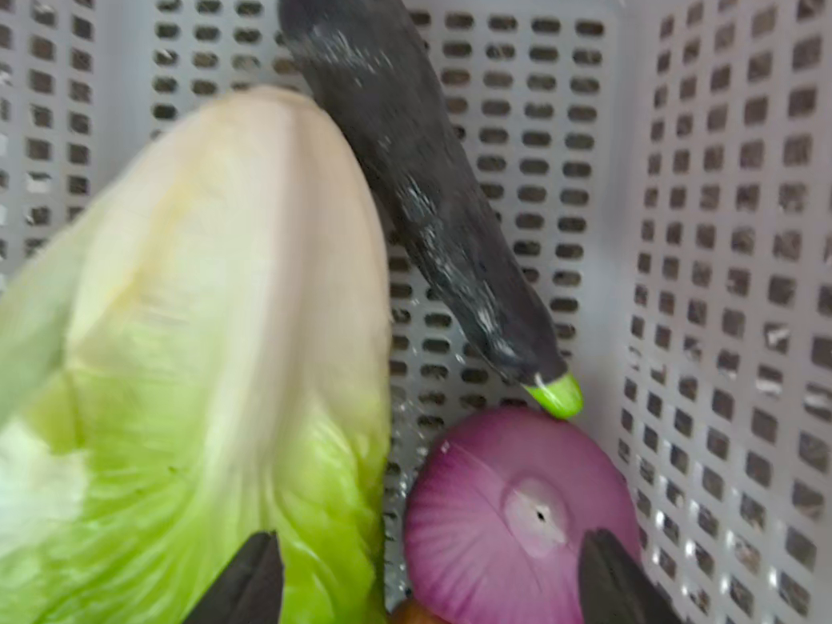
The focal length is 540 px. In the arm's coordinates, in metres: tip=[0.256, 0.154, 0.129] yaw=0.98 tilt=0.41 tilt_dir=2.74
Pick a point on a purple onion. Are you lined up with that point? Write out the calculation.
Purple onion: pixel (519, 538)
Spot straight below the gripper: (444, 373)
Offset right in the image ≈ 0.023 m
Offset up in the image ≈ -0.028 m
Image right, in the arm's axes = (cos(yaw), sin(yaw)) = (cos(0.98), sin(0.98)) = (0.557, 0.830)
Image up, in the arm's axes = (-sin(yaw), cos(yaw)) = (-0.830, 0.557)
Move = offset right × image right + offset up × image up = 0.023 × (0.557, 0.830) + (-0.028) × (-0.830, 0.557) = (0.036, 0.003) m
New position = tip + move = (0.256, 0.154) + (0.036, 0.003) = (0.292, 0.157) m
Length of the move = √(0.036² + 0.003²) = 0.036 m
Lined up (within 0.02 m)? 0.036 ≥ 0.02, so no
